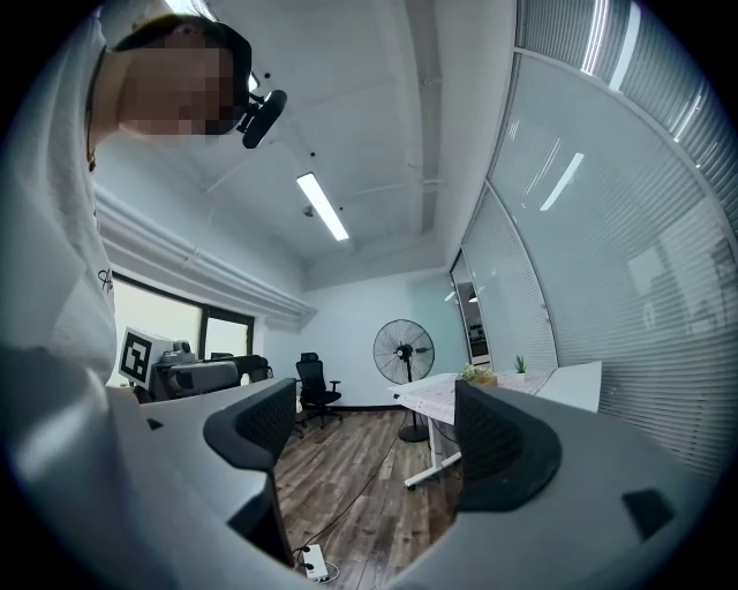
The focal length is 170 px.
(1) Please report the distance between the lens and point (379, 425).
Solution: I'd estimate 7.0 ft.
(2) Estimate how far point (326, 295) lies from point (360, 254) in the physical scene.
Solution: approx 3.8 ft
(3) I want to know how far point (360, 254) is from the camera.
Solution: Close to 12.2 ft.
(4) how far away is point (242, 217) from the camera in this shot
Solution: The camera is 7.5 ft from point (242, 217).
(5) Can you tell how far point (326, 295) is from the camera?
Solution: 11.8 ft, roughly.
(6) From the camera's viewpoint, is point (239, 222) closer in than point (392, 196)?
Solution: Yes.
